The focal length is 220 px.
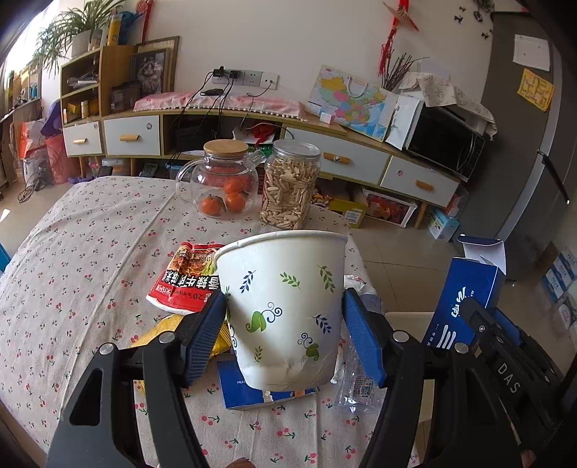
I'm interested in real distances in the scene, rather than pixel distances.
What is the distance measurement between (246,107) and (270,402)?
936 millimetres

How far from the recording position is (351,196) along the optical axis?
3.772ft

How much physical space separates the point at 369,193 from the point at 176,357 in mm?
1118

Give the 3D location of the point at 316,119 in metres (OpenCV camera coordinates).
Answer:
(0.145, -0.534, 0.889)

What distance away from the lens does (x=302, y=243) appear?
10.6 cm

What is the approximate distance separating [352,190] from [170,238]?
3.317ft

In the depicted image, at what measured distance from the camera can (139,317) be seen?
23.1 cm

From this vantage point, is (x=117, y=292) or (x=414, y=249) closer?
(x=117, y=292)

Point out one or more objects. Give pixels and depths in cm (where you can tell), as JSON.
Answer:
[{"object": "flat blue box", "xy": [248, 390]}, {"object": "paper cup", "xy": [285, 309], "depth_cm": 9.8}]

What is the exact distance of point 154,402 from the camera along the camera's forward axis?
4.2cm

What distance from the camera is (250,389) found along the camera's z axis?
0.185 meters

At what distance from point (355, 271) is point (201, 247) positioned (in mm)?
260

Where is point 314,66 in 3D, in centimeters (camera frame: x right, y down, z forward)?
(15.0, -84.5, 84.7)

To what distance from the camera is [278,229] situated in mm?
417

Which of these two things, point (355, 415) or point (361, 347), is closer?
point (361, 347)

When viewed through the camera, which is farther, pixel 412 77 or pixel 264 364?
pixel 412 77

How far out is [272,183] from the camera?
1.207ft

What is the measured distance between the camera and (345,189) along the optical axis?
1.164 meters
